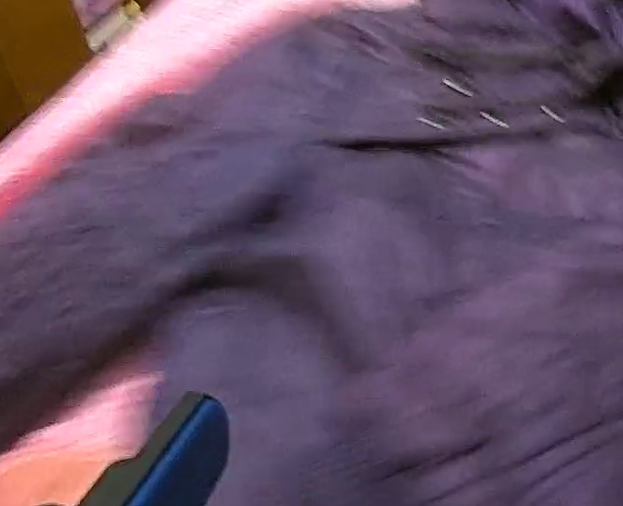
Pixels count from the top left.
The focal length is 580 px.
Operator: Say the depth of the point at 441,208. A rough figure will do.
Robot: around 9 in
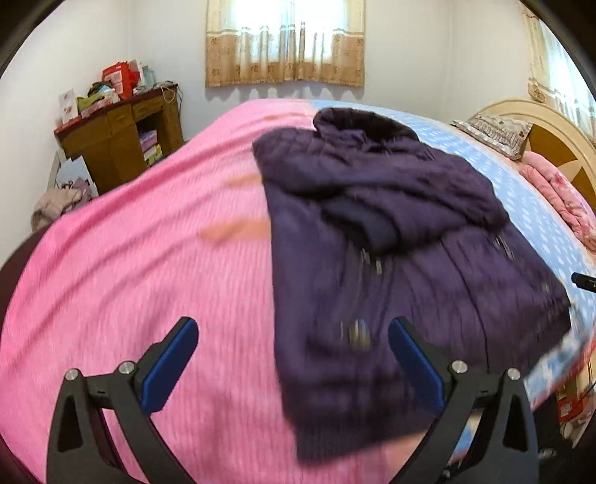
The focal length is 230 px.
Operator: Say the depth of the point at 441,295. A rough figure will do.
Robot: around 7 in
